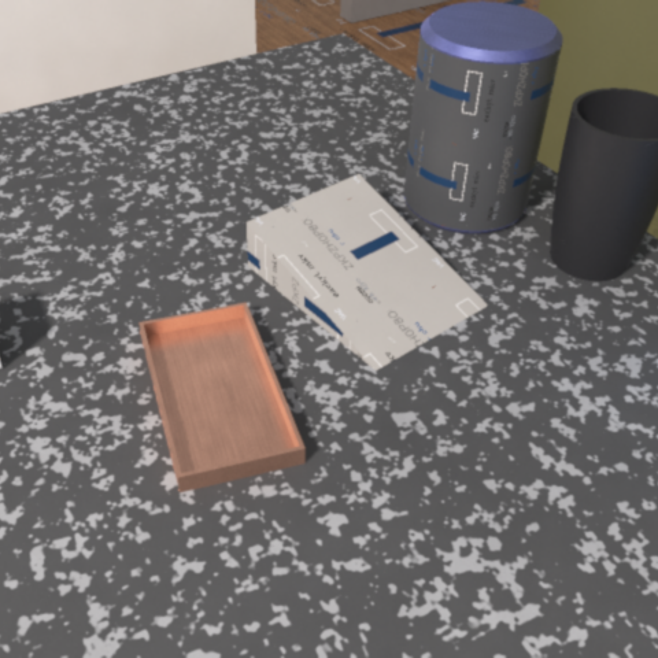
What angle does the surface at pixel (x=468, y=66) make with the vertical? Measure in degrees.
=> 1
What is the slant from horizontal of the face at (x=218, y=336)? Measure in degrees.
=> 0
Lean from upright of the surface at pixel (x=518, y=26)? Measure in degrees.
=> 90
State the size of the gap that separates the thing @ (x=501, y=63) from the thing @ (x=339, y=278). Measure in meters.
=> 0.025
